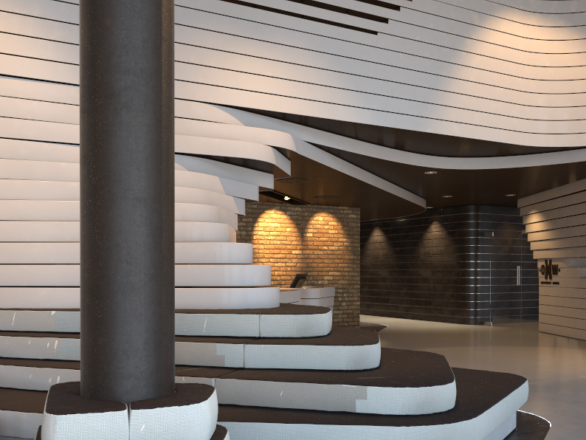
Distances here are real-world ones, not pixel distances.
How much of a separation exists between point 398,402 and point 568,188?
8963mm

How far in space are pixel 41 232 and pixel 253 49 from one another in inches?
116

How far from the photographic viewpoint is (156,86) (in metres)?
2.56

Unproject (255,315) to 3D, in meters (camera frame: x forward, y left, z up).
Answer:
(4.48, 0.26, -0.67)

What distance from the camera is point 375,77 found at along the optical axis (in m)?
7.70

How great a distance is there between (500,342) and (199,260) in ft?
24.4

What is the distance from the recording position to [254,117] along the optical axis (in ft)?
23.0

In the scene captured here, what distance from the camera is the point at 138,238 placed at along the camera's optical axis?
97.0 inches

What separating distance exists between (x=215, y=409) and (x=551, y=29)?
27.3 feet

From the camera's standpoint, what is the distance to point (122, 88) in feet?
8.17

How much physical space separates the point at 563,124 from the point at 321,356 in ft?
21.0

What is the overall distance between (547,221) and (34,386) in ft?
34.7

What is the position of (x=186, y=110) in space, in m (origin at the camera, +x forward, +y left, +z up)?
(6.46, 1.05, 1.07)

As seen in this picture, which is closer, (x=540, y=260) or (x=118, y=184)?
(x=118, y=184)

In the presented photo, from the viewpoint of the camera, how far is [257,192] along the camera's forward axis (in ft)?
23.8

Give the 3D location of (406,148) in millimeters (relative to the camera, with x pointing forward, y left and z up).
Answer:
(9085, -1544, 972)

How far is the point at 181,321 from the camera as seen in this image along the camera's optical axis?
4578mm

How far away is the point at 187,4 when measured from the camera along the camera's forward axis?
653 cm

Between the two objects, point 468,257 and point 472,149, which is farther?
point 468,257

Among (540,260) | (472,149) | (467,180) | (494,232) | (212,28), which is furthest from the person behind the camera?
(494,232)

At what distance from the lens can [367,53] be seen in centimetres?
765

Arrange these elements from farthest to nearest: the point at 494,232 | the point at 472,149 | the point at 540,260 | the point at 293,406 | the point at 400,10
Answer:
the point at 494,232 → the point at 540,260 → the point at 472,149 → the point at 400,10 → the point at 293,406

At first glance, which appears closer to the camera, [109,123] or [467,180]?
[109,123]
